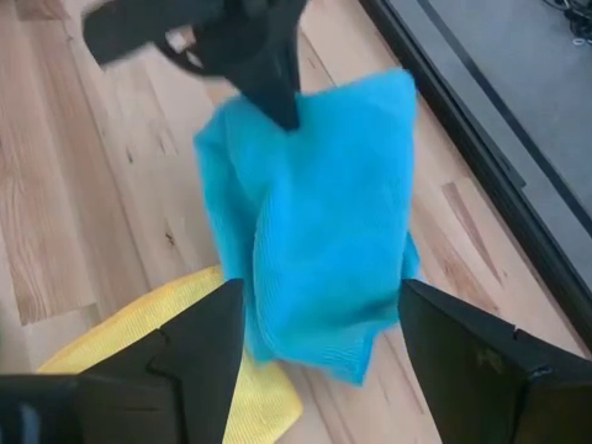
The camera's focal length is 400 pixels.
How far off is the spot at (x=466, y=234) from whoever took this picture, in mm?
368 mm.
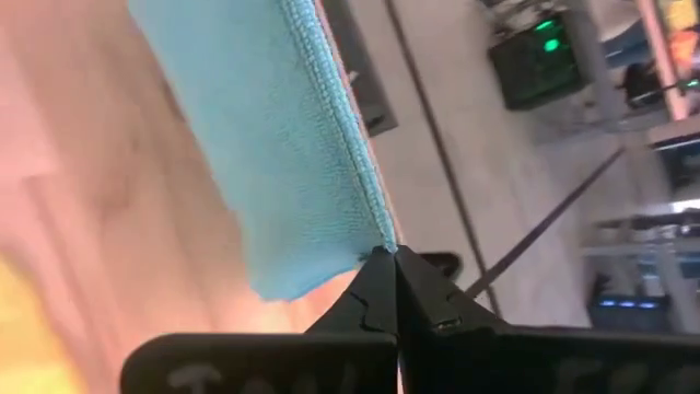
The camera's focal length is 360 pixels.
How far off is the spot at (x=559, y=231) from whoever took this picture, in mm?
2663 mm.
